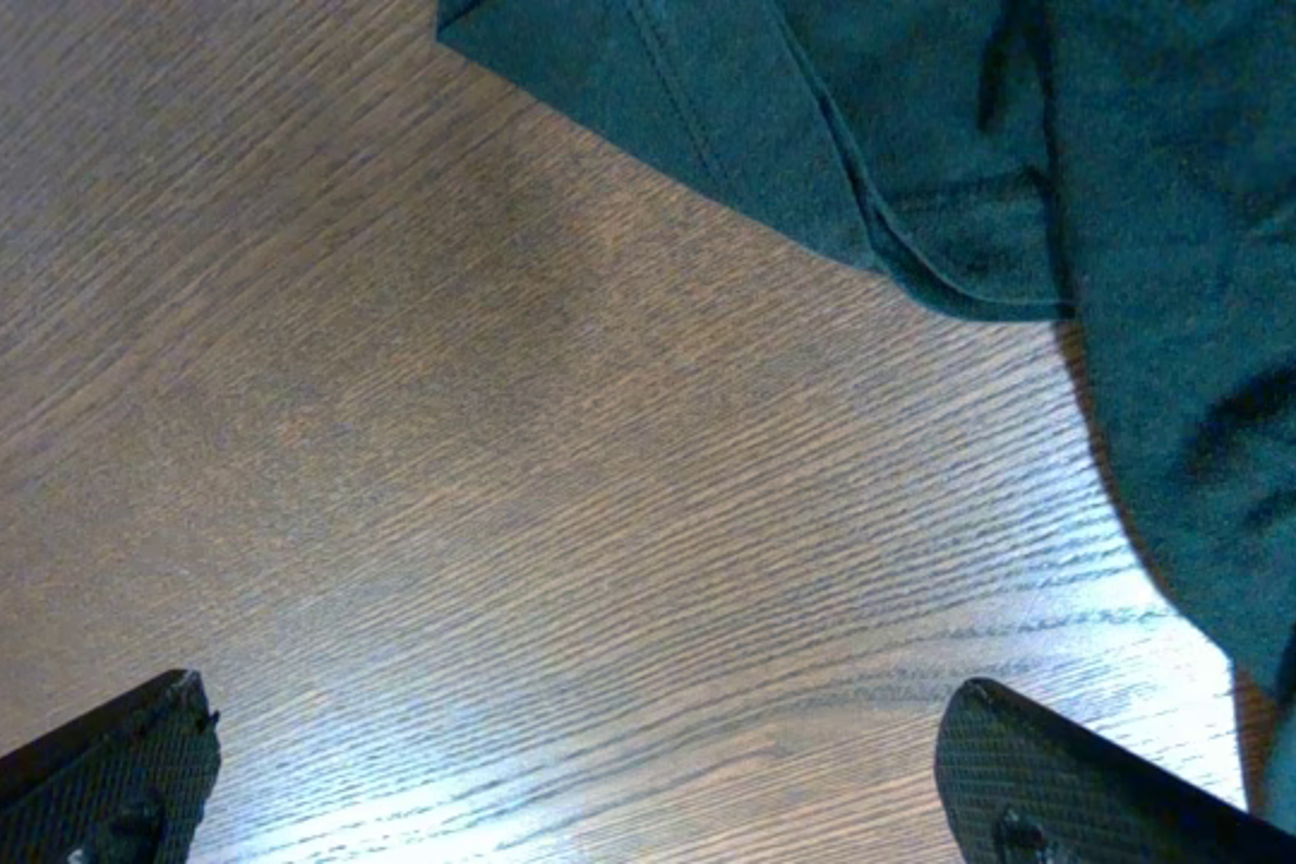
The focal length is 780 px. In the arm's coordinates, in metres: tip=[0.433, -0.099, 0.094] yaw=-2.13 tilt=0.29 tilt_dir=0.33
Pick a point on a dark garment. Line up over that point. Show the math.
Dark garment: at (1071, 157)
Going straight down, the gripper lands at: (673, 475)
Error right in the image ≈ 0.075 m
Error up in the image ≈ 0.072 m
Image right, in the arm's axes = (cos(yaw), sin(yaw)) = (cos(-2.13), sin(-2.13)) = (-0.531, -0.848)
Image up, in the arm's axes = (-sin(yaw), cos(yaw)) = (0.848, -0.531)
Move = error right × image right + error up × image up = 0.075 × (-0.531, -0.848) + 0.072 × (0.848, -0.531) = (0.021, -0.102) m
New position = tip + move = (0.433, -0.099) + (0.021, -0.102) = (0.454, -0.201) m
Length of the move = √(0.021² + (-0.102)²) = 0.104 m
Already lined up (within 0.02 m)? 0.104 ≥ 0.02, so no
